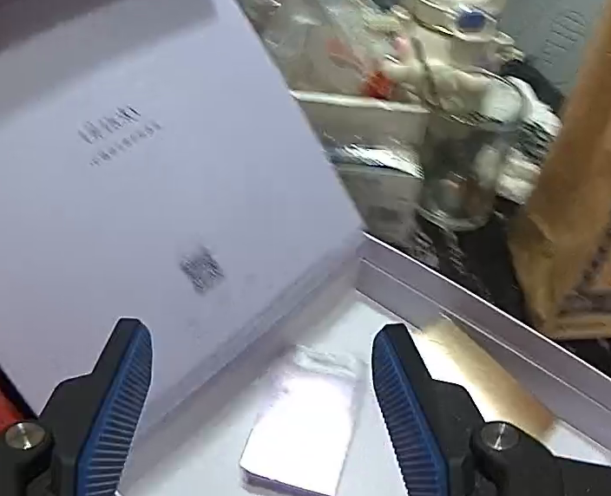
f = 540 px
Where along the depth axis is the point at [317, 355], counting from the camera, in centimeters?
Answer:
Looks like 32.7 cm.
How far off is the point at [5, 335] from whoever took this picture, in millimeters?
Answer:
That's 213 mm.
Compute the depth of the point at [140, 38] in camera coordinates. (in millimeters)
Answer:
Somewhere near 262 mm.
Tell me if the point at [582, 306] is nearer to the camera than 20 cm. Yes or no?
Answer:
no
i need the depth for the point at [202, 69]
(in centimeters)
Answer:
I'd estimate 28.2 cm.
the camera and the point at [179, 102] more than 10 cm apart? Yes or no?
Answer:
yes
